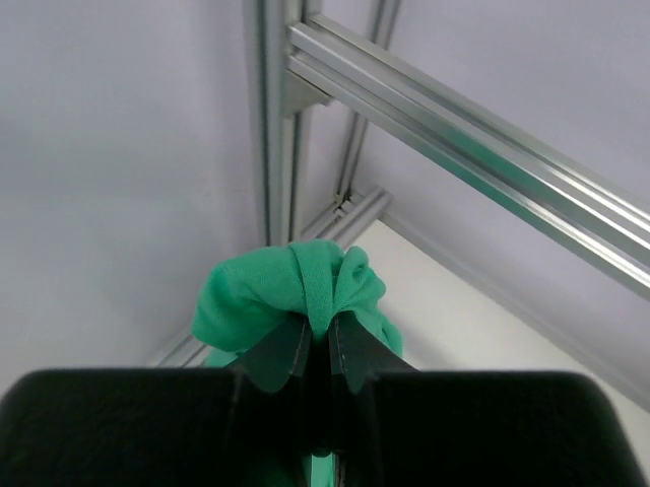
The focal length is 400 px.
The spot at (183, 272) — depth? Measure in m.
0.517 m
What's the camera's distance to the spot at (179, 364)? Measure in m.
0.603 m
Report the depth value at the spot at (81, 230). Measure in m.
0.336 m
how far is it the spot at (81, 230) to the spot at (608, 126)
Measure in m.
0.548 m
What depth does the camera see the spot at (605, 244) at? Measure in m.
0.208 m
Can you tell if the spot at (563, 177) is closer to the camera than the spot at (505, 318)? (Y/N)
Y
